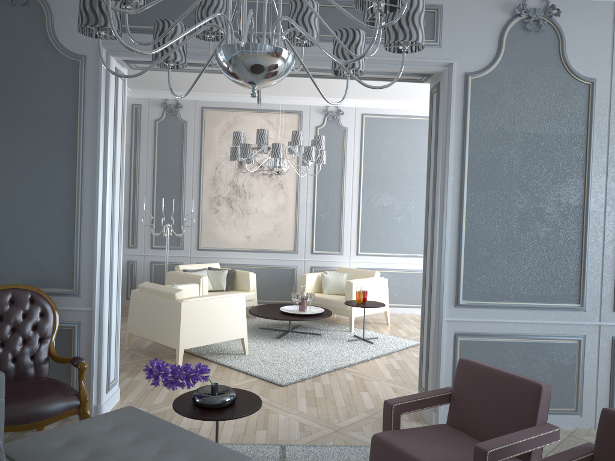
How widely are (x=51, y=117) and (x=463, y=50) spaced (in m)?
2.52

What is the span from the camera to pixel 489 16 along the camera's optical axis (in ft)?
10.7

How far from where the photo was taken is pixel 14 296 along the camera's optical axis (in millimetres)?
2968

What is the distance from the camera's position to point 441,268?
3.29 m

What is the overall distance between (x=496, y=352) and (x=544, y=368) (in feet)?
1.05

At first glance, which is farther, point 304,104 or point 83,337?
point 304,104

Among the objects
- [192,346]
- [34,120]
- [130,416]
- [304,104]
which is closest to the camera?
[130,416]

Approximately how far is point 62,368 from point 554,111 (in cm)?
339

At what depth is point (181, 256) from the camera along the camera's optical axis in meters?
6.84

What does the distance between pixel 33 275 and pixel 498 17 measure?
322cm

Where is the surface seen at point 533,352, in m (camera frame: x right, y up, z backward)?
(1.40, -0.81, -3.31)

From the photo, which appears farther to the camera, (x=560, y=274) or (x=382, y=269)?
(x=382, y=269)

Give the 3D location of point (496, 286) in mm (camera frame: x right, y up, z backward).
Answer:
(1170, -405, -3298)

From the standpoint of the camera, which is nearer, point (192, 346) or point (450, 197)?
point (450, 197)

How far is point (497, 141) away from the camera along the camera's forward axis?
10.8 feet

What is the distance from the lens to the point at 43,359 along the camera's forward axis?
3.00 meters

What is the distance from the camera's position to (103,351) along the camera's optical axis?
127 inches

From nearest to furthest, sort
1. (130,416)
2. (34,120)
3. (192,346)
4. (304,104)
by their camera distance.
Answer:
(130,416), (34,120), (192,346), (304,104)

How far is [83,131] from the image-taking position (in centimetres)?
318

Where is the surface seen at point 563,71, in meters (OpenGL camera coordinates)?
(1.58, 0.93, -3.29)

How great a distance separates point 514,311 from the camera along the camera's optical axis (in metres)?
3.31

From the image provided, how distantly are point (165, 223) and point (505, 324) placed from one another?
469 centimetres

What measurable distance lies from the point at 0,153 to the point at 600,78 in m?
3.67
